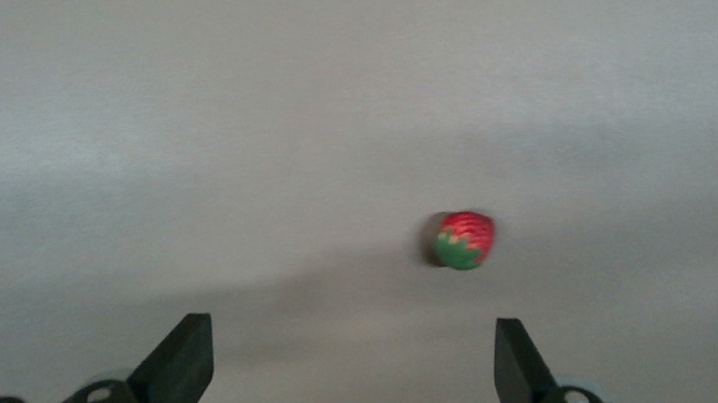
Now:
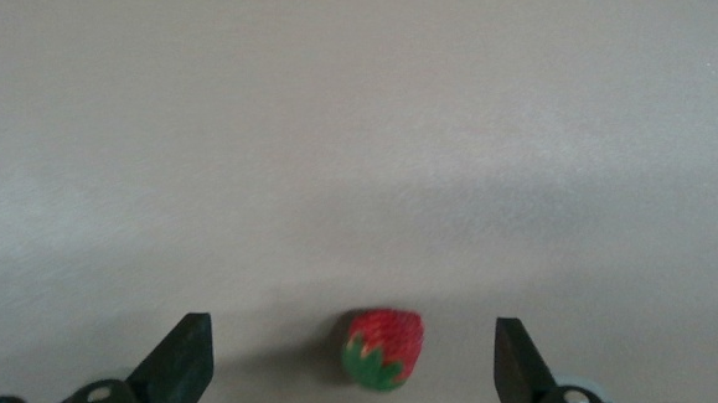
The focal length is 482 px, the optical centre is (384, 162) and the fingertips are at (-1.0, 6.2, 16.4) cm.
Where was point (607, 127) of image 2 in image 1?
[655, 77]
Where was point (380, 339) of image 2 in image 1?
[463, 232]
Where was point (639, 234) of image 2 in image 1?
[676, 168]
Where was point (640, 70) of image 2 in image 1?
[691, 27]
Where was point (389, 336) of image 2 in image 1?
[470, 230]
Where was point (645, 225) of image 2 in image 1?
[682, 160]
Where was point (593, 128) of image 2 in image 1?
[644, 77]
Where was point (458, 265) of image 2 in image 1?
[524, 184]
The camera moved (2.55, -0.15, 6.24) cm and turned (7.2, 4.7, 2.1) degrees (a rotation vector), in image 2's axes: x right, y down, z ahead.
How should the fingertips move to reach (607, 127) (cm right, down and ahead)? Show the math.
Match in image 1: (655, 77)
Lens distortion: small
Corrected for the turn = (655, 77) rotated by (-7.2, -4.7, -2.1) degrees = (600, 132)
Disparity in x = 600 - 607 = -7 px, too small to triangulate
Depth by eye ≈ 24.9 cm
Right of the camera = (x - centre x) × depth / focal length = (607 - 384) × 24.9 / 482 = 11.5 cm
Down from the camera = (y - centre y) × depth / focal length = (127 - 162) × 24.9 / 482 = -1.8 cm
From the fingertips = (right, down, depth) - fingertips = (11.5, -1.8, 24.9) - (-1.0, 6.2, 16.4) = (12.5, -8.0, 8.5) cm
If I closed now, would that point be between the fingertips? no
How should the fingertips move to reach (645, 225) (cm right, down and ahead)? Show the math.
Match in image 1: (682, 160)
Lens distortion: small
Corrected for the turn = (682, 160) rotated by (-7.2, -4.7, -2.1) degrees = (632, 210)
Disparity in y = 210 - 225 = -15 px
Pixels from centre = 210 - 162 = 48 px
Depth = (focal length × move down - pixels from centre × move ahead) / disparity = (482 × (-0.15) - 48 × 6.24) / (-15) = (-72.3 - 299.52) / (-15) = -371.82 / (-15) = 24.8 cm
Right of the camera = (x - centre x) × depth / focal length = (645 - 384) × 24.8 / 482 = 13.4 cm
Down from the camera = (y - centre y) × depth / focal length = (225 - 162) × 24.8 / 482 = 3.2 cm
From the fingertips = (right, down, depth) - fingertips = (13.4, 3.2, 24.8) - (-1.0, 6.2, 16.4) = (14.4, -3.0, 8.4) cm
If I closed now, would that point be between the fingertips? no
